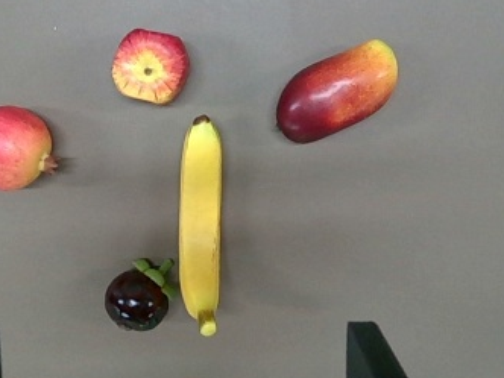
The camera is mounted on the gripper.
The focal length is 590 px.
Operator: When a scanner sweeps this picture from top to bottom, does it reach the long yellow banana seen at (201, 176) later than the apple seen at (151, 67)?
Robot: yes
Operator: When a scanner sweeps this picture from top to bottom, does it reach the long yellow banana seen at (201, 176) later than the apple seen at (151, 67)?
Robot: yes
